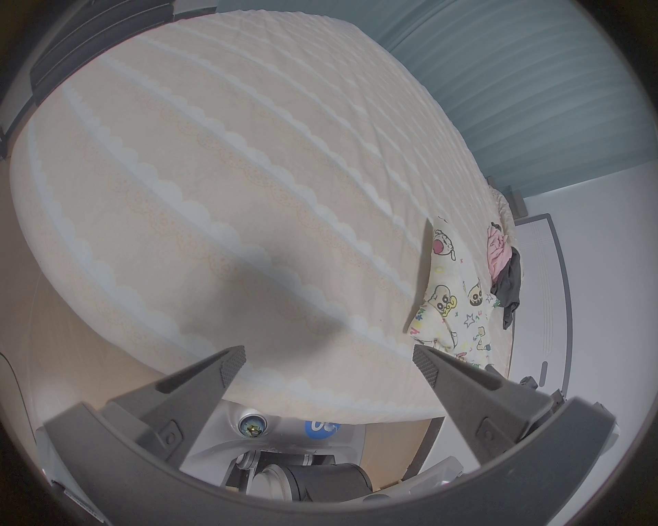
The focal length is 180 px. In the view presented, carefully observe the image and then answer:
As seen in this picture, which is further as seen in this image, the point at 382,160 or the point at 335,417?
the point at 382,160

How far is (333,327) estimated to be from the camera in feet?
0.52

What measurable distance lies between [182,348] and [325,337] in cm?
11.4

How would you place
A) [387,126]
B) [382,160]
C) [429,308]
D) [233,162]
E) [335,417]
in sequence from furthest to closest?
[387,126], [382,160], [429,308], [335,417], [233,162]

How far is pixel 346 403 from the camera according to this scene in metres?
0.15

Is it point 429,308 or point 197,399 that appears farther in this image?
point 429,308

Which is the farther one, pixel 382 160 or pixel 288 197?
pixel 382 160

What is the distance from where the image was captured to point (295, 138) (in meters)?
0.17

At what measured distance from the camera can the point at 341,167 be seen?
19.7 centimetres

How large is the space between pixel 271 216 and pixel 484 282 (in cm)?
65.7

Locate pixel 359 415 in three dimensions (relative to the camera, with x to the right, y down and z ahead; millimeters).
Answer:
(36, 178, 166)

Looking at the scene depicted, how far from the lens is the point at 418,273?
0.25 m

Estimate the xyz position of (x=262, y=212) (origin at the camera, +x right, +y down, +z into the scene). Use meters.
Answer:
(-0.054, -0.043, 0.139)

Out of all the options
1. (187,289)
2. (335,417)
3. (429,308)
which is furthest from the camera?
(429,308)

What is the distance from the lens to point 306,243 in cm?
15.7

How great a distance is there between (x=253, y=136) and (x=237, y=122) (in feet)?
0.08

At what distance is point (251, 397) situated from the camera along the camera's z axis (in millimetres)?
117

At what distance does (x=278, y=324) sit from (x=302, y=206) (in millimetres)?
106

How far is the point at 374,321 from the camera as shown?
0.18 m

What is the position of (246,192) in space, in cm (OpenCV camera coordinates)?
(-6.8, -5.9, 13.4)

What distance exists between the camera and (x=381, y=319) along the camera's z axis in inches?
7.52

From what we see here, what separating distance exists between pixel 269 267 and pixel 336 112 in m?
0.25

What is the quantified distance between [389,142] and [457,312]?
0.985ft
